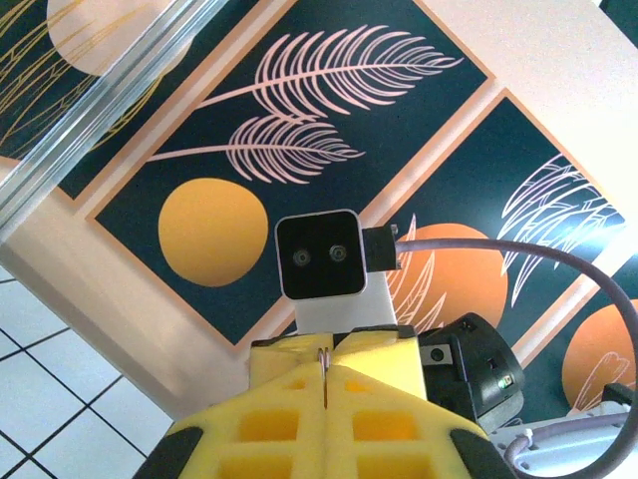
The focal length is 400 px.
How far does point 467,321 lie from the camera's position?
254 millimetres

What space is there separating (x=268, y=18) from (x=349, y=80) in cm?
16.1

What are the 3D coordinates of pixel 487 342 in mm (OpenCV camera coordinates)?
(104, 61, 239)

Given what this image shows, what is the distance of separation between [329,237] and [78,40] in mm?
506

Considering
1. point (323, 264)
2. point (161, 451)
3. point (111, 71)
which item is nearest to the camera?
point (161, 451)

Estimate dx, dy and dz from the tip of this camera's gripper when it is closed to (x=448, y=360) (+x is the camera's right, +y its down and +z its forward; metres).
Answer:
(0.058, 0.020, 0.085)

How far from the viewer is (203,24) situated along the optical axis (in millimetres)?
619

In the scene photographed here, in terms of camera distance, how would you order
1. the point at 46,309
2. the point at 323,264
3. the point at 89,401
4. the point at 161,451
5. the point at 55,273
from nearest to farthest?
the point at 161,451
the point at 323,264
the point at 89,401
the point at 46,309
the point at 55,273

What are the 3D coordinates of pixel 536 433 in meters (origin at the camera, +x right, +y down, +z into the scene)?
(0.170, 0.148, 0.301)

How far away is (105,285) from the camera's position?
0.640 m

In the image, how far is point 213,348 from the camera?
2.146 ft

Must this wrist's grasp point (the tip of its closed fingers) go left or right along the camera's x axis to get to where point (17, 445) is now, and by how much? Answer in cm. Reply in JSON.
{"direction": "left", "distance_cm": 28.2}

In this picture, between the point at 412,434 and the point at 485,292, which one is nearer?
the point at 412,434

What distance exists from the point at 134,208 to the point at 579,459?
2.091 ft

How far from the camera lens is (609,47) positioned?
2.123ft

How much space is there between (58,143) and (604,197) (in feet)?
2.921

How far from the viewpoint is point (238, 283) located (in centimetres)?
65.0

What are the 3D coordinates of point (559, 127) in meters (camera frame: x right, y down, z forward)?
(0.406, -0.191, 0.653)

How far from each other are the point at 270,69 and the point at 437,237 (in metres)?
0.385

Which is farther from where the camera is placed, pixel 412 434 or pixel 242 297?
pixel 242 297

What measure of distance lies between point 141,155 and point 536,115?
0.653 meters

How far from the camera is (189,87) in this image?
0.627m

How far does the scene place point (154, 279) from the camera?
2.111 feet

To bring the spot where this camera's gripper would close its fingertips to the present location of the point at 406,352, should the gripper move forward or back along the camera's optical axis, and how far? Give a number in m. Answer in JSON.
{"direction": "forward", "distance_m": 0.025}

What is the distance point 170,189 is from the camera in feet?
2.088

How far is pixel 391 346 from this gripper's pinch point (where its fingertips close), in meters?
0.031
